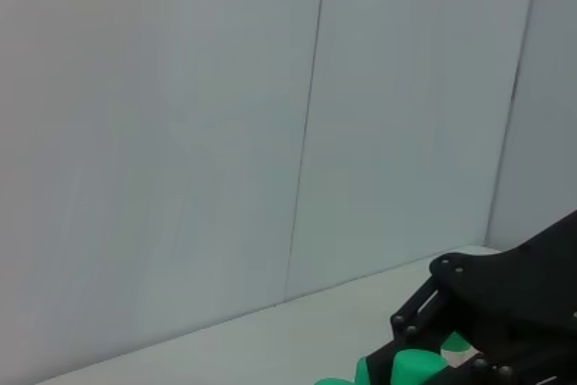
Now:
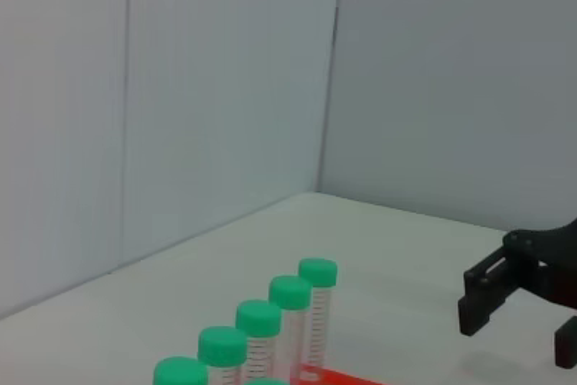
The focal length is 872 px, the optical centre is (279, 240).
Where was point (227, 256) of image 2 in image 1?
[391, 300]
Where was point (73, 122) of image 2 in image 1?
[258, 159]
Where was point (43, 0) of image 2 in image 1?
[242, 45]
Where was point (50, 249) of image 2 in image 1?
[225, 275]
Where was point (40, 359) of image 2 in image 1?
[206, 377]
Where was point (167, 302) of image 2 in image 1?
[328, 338]
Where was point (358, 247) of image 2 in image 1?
hidden
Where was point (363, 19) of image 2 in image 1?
[551, 77]
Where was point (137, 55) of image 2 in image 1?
[322, 100]
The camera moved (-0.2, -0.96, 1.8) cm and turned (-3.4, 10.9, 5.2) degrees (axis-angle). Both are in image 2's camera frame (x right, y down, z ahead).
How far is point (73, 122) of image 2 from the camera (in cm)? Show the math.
In image 1: (258, 159)
Lens distortion: small
With the camera's turn undone = (258, 159) rotated by (3.4, -10.9, -5.2) degrees = (79, 114)
Disparity in y = 114 - 122 = -8 px, too small to triangulate
Depth by eye ≈ 66.0 cm
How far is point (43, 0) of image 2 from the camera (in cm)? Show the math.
In image 1: (242, 45)
Lens distortion: small
With the camera's turn undone = (242, 45) rotated by (3.4, -10.9, -5.2) degrees = (50, -5)
Disparity in x = 50 - 43 = 7 px, too small to triangulate
Depth by eye ≈ 60.5 cm
